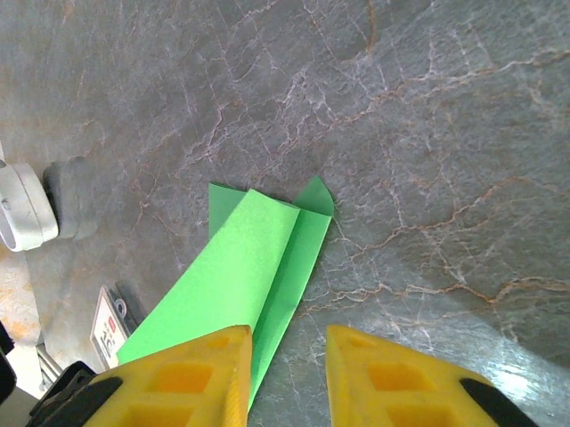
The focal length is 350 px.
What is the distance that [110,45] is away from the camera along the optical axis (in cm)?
22.1

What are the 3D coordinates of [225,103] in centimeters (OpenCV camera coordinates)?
(-2.8, -4.8, 15.5)

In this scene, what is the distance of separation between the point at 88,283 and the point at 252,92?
0.294m

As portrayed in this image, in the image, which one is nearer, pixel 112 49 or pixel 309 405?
pixel 309 405

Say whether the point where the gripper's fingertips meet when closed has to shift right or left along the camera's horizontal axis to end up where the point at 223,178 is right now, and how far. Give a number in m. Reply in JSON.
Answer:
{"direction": "left", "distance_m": 0.031}

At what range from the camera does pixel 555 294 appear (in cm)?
8.4

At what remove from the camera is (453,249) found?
0.325ft

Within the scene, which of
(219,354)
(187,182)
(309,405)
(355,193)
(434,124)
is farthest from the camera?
(187,182)

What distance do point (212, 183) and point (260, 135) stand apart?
1.64 inches

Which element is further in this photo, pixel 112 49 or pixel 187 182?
pixel 112 49

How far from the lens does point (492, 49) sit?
0.084 meters

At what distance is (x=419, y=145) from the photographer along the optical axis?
10.1 cm

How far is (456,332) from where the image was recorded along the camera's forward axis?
0.103 meters

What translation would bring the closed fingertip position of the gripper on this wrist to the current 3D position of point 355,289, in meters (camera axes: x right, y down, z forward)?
(0.024, -0.007, 0.031)

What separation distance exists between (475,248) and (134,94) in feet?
0.661

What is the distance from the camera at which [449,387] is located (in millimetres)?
61

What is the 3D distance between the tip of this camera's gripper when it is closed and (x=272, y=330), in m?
0.065

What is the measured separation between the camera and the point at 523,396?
0.306 feet

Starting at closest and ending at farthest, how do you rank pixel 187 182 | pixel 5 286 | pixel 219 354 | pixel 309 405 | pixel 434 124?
pixel 219 354 < pixel 434 124 < pixel 309 405 < pixel 187 182 < pixel 5 286

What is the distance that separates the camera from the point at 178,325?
0.140 m

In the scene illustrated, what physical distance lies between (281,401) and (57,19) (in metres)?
0.324

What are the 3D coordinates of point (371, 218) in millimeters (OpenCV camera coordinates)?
(28, 3, 115)

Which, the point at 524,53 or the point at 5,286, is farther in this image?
the point at 5,286

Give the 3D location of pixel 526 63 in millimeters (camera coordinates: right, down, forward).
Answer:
(55, -34, 80)

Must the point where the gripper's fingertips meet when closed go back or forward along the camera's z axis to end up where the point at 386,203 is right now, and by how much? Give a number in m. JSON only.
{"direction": "forward", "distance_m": 0.017}

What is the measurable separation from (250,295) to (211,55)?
0.107m

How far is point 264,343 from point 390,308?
2.74 inches
